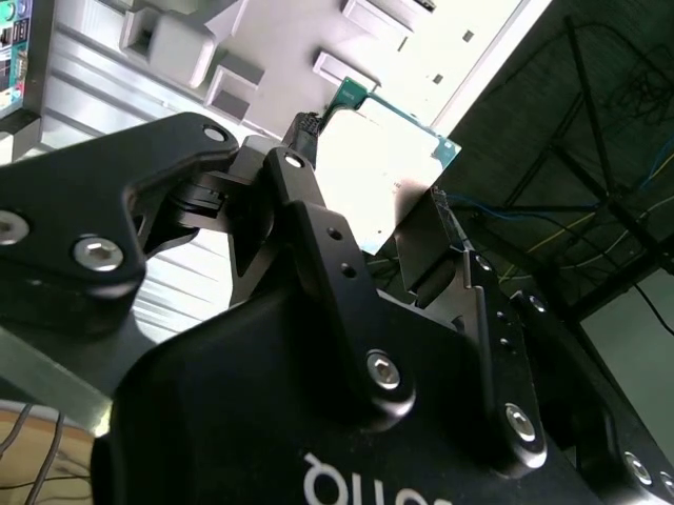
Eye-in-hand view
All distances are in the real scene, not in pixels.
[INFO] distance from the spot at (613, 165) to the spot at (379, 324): 1535 mm
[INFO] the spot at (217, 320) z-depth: 72 mm
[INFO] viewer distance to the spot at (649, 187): 1351 mm
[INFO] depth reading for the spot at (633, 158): 1292 mm
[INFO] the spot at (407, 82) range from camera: 363 mm
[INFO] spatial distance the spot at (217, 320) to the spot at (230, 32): 319 mm
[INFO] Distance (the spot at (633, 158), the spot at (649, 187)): 139 mm
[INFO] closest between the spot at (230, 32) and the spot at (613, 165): The spot at (230, 32)
